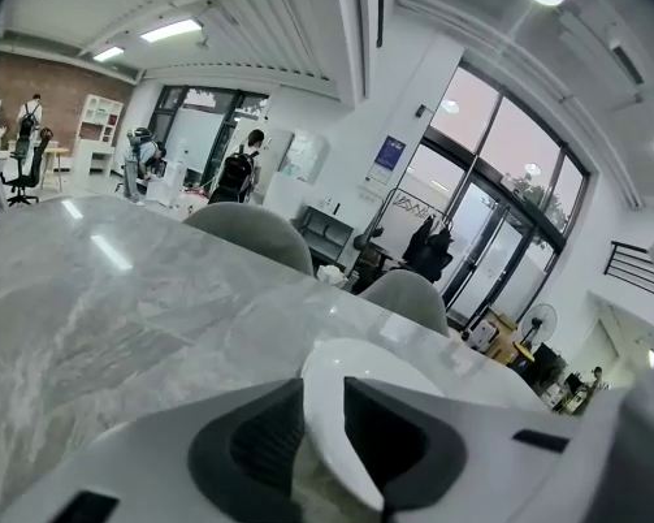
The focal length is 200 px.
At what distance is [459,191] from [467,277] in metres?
1.465

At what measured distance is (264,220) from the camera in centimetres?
38.5

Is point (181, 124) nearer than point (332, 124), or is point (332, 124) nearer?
point (332, 124)

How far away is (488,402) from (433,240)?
195.4cm

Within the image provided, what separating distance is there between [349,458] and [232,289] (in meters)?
0.203

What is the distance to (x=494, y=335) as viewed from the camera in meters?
2.359

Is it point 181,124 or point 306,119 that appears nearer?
point 306,119

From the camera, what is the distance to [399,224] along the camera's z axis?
2.913m

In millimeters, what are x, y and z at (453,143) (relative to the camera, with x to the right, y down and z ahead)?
(1991, -1926, 2633)

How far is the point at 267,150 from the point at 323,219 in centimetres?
123.8

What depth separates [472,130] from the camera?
2.540 metres

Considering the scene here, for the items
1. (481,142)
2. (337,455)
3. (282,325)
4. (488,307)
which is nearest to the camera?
(337,455)

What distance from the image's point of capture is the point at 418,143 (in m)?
2.547

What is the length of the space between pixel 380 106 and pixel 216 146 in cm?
294.9

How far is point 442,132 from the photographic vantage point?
2638 millimetres

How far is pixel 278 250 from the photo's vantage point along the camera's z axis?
0.375 metres

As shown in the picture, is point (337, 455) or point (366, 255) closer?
point (337, 455)

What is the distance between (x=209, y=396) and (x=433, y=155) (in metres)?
3.681

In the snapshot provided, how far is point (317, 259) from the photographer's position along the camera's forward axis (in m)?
2.883

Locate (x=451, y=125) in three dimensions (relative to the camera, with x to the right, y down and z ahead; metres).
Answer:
(1.997, -2.253, 2.589)

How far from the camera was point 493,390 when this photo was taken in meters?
0.250

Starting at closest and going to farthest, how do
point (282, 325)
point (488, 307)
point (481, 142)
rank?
point (282, 325), point (481, 142), point (488, 307)

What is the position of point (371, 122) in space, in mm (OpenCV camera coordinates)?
(641, -2042, 2581)
